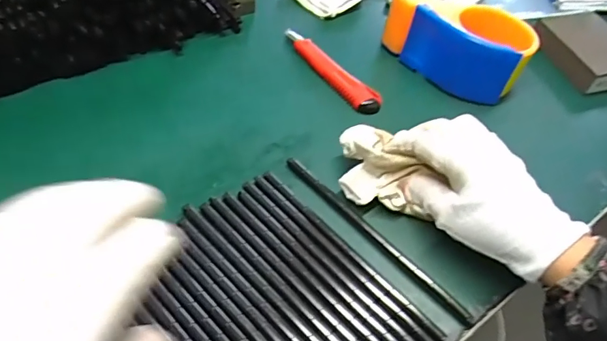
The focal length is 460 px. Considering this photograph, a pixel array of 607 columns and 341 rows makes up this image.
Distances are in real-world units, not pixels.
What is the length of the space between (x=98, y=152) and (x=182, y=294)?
0.159m

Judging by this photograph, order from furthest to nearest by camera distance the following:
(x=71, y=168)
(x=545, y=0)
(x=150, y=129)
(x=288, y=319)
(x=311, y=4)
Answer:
(x=545, y=0)
(x=311, y=4)
(x=150, y=129)
(x=71, y=168)
(x=288, y=319)

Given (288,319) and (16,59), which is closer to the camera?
(288,319)

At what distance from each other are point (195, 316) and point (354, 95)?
23.9 centimetres

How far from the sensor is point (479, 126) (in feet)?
1.113

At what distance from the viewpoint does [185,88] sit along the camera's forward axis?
1.431ft

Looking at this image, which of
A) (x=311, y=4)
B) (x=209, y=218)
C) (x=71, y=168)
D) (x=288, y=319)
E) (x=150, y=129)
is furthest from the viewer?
(x=311, y=4)

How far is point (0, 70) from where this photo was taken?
15.25 inches

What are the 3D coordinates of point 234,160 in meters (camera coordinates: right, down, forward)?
(-0.056, -0.008, 0.372)

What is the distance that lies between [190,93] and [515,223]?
0.297 meters

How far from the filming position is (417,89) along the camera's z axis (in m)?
0.459

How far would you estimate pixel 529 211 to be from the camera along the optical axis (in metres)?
0.292

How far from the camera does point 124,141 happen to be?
391mm

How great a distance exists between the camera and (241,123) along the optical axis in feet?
1.326

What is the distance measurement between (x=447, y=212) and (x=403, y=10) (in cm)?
22.7

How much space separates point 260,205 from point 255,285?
0.064 m

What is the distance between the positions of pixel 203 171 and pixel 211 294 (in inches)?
4.23

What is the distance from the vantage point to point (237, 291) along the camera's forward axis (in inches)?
11.63

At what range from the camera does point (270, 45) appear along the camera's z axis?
47.4cm

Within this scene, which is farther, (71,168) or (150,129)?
(150,129)

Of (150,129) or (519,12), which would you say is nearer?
(150,129)

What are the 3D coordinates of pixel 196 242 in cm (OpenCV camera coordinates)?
(-7.3, 5.0, 31.5)

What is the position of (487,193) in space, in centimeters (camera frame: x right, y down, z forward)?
(11.6, 1.5, 29.2)
